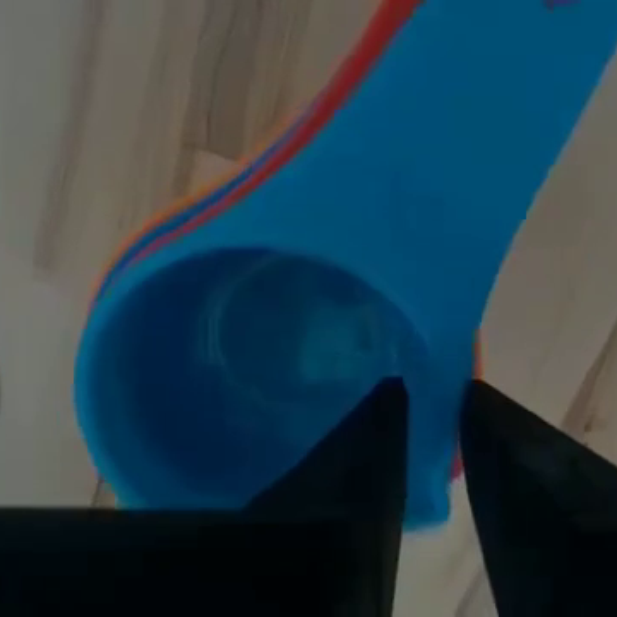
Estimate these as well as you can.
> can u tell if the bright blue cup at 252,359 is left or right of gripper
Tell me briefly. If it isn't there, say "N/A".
Left, I think.
